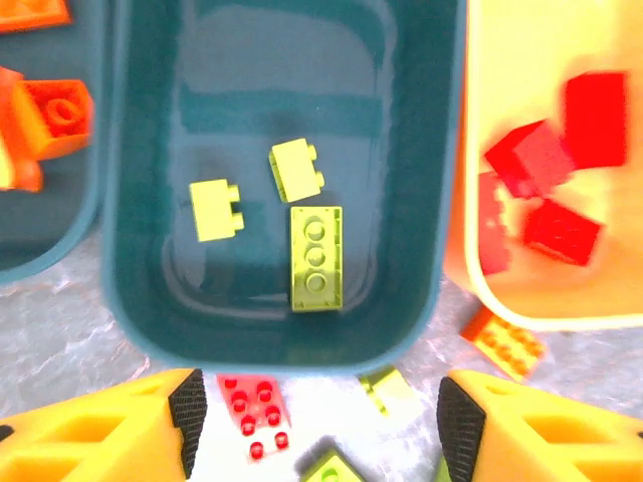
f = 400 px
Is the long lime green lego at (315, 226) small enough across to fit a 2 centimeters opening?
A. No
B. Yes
A
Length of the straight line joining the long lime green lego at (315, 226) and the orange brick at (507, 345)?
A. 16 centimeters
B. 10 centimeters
A
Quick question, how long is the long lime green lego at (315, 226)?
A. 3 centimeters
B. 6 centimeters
B
